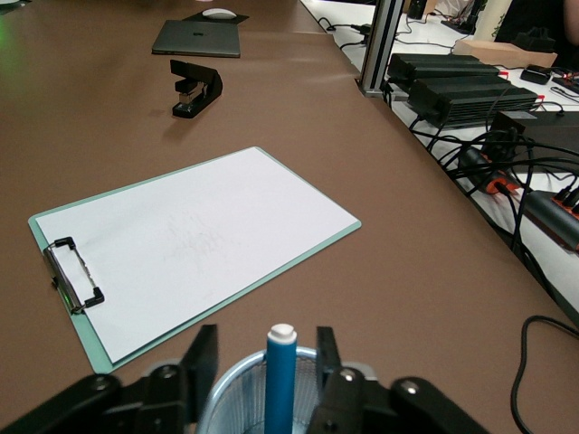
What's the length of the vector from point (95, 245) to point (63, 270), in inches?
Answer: about 1.6 in
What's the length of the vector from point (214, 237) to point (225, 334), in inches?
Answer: about 4.7 in
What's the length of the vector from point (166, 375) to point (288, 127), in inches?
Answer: about 21.2 in
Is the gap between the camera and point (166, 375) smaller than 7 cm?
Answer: no
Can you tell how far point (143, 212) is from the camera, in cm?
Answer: about 40.3 cm
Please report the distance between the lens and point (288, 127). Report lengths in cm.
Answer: about 60.9 cm
